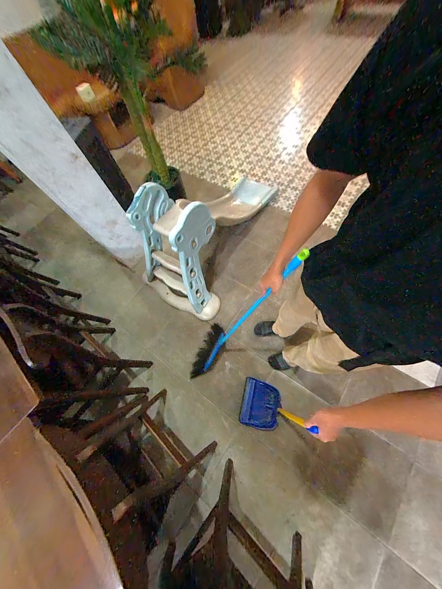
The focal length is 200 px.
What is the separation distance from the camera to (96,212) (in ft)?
4.13

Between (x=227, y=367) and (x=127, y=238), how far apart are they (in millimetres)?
1194

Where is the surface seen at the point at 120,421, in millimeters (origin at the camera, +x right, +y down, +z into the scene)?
(-545, 693, 1066)

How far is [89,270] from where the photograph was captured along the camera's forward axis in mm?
1683

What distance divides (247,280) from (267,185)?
1.04 m

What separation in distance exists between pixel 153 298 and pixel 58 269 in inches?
34.98

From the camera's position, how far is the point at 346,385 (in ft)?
3.72

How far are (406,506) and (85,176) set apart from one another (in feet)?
7.86

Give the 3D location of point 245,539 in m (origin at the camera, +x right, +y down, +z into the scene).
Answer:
(0.101, 1.010, 0.808)

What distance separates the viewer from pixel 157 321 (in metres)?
1.46

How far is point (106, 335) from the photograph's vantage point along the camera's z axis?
137.0cm

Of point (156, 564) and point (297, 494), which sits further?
point (297, 494)

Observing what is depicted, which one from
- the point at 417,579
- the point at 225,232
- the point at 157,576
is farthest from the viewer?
the point at 225,232

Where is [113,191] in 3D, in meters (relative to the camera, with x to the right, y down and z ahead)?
(-0.897, -0.859, 1.633)

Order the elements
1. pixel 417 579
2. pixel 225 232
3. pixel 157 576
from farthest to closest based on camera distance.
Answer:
pixel 225 232, pixel 417 579, pixel 157 576

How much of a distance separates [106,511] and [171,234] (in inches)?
48.34

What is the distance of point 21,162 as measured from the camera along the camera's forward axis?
0.93 m

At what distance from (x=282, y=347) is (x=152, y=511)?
1.00 meters

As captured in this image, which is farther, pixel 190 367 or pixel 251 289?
pixel 251 289

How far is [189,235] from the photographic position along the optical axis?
105.7 cm

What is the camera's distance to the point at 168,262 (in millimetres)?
1266

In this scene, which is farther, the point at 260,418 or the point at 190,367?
the point at 190,367

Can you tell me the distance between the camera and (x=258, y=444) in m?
1.11
